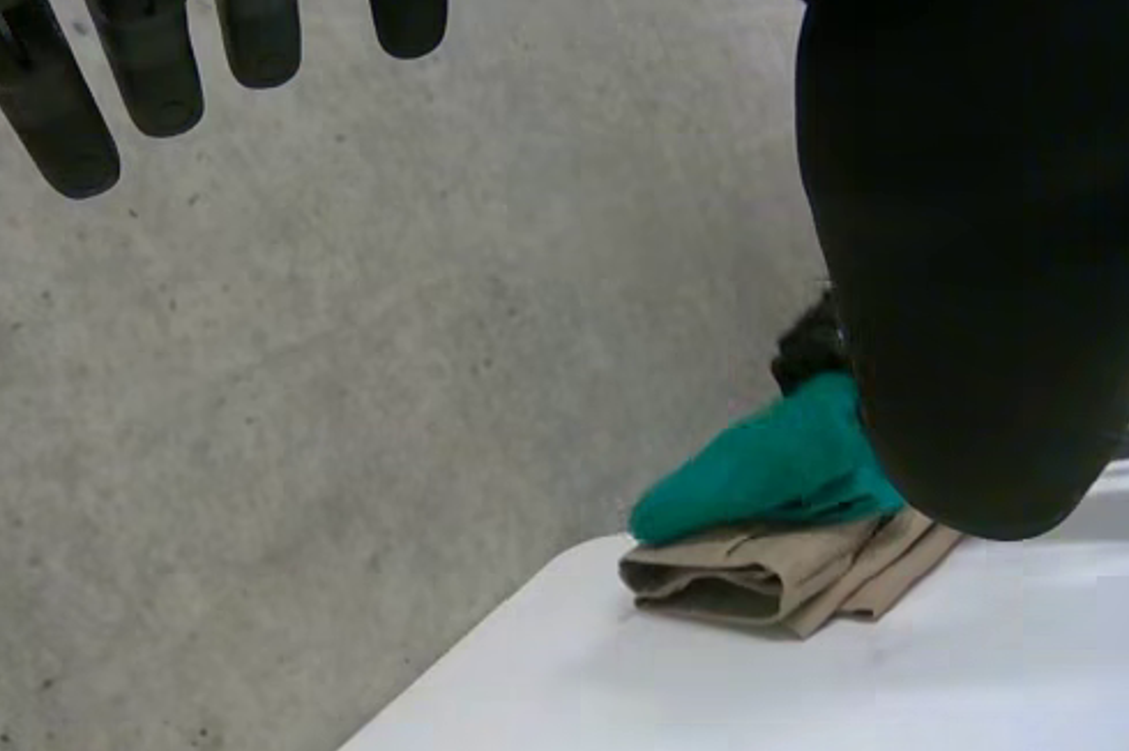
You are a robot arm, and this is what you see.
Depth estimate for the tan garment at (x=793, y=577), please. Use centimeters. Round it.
54
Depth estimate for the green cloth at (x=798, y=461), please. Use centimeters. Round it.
55
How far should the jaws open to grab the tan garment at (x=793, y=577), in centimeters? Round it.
7
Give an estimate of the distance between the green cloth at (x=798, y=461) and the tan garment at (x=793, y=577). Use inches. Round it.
3
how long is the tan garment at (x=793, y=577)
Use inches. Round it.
8
